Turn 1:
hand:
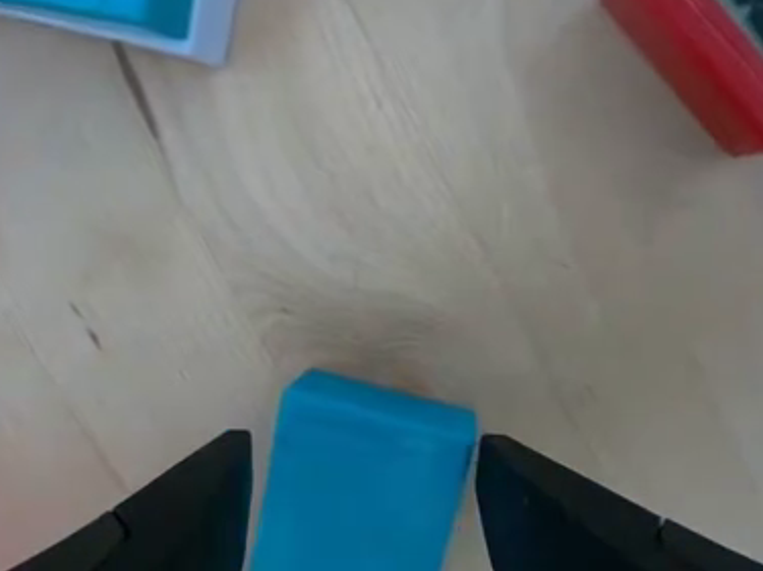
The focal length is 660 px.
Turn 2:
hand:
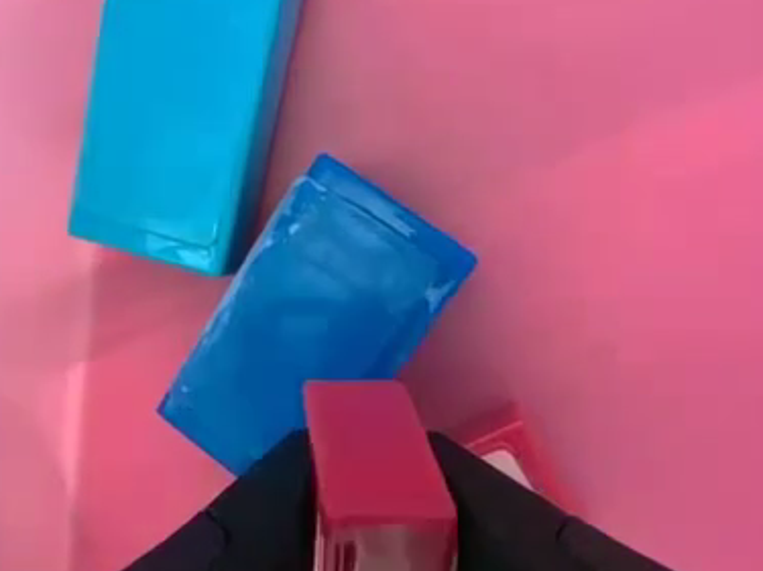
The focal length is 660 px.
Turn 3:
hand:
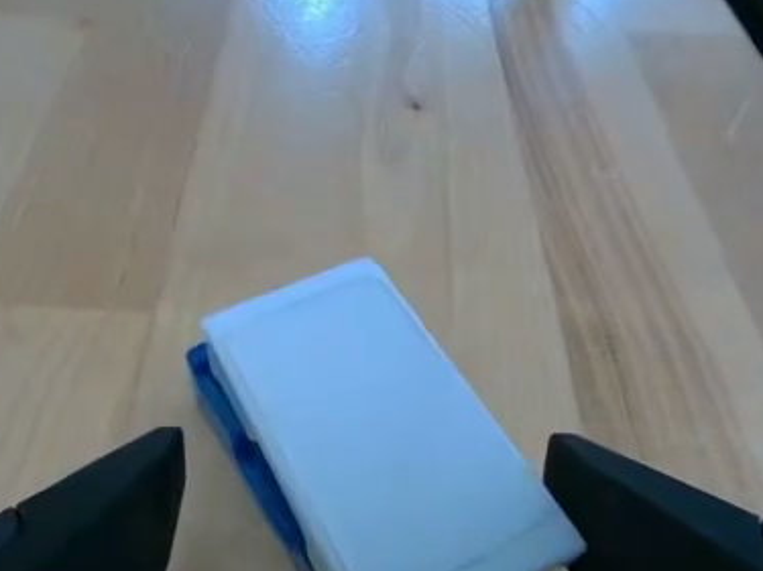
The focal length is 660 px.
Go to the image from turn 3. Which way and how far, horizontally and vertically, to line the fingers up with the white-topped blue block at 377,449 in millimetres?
Right by 1 millimeter, then up by 6 millimeters
